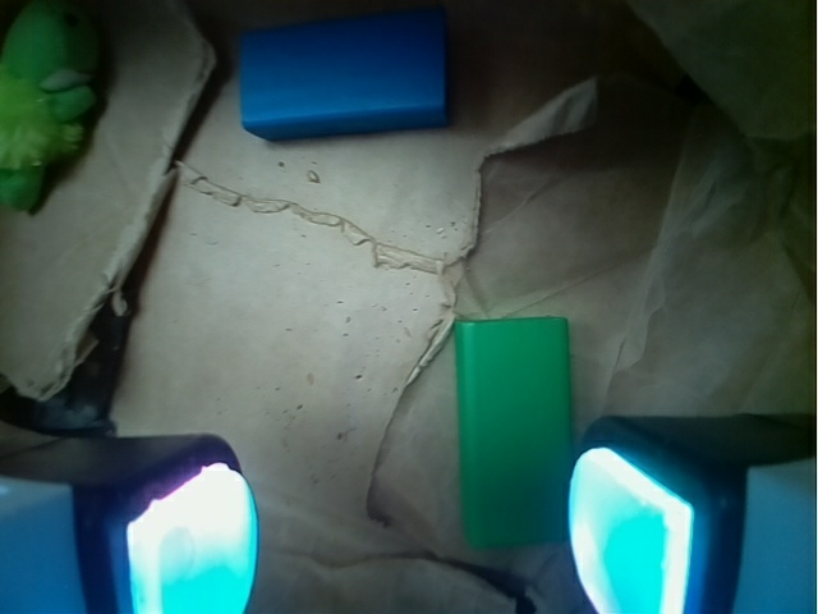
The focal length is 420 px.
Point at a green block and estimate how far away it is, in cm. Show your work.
Location: (513, 361)
Edge pixels: (511, 320), (520, 543)
Span in the image = √((520 − 511)² + (543 − 320)²) = 223 px
Actual span ≈ 6.3 cm
Depth = focal length × actual span / span in the image = 420 × 6.3 / 223 = 11.9 cm
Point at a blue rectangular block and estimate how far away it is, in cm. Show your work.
Location: (362, 73)
Edge pixels: (240, 83), (445, 66)
Span in the image = √((445 − 240)² + (83 − 66)²) = 206 px
Actual span ≈ 6.1 cm
Depth = focal length × actual span / span in the image = 420 × 6.1 / 206 = 12.4 cm
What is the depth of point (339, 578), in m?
0.135
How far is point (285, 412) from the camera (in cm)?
14.2
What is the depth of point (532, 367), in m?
0.113
